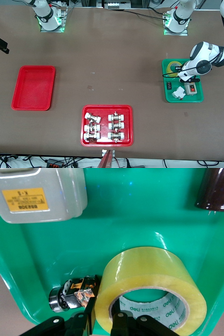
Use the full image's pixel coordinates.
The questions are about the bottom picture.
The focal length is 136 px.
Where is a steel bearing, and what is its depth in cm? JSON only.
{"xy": [56, 300], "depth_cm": 17.3}
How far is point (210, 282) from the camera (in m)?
0.148
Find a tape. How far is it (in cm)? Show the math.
Position in the image: (150, 280)
Opposite edges: (99, 289), (200, 292)
Size in pixels = sqrt((200 - 99)^2 + (292 - 289)^2) = 101 px
True size ≈ 9.0 cm
Depth = focal length * true size / size in pixels = 136 * 9.0 / 101 = 12.1 cm
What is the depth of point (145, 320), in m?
0.107
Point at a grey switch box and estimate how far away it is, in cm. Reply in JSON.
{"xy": [42, 196], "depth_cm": 9.0}
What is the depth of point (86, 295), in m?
0.166
